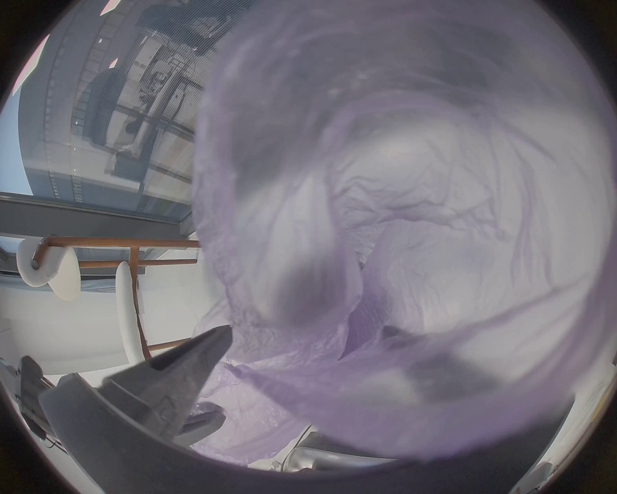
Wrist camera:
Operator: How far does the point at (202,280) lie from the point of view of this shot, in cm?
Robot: 76.8 centimeters
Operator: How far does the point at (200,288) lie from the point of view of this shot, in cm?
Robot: 77.2 centimeters
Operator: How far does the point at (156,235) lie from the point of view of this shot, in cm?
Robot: 70.5 centimeters
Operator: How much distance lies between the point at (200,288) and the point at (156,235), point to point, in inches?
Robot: 15.0 inches
